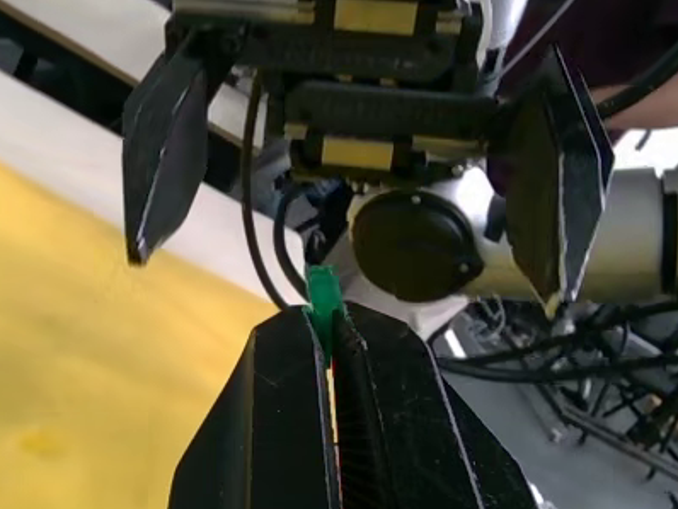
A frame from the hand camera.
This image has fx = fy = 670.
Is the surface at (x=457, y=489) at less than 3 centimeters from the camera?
no
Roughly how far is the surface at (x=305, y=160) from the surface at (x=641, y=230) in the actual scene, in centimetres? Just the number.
18.5
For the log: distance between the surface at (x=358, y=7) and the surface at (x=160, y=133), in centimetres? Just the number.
5.6
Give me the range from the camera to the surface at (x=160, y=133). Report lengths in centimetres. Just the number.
13.7
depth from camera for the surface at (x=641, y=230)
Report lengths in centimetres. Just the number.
30.0
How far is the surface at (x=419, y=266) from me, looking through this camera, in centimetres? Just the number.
28.6
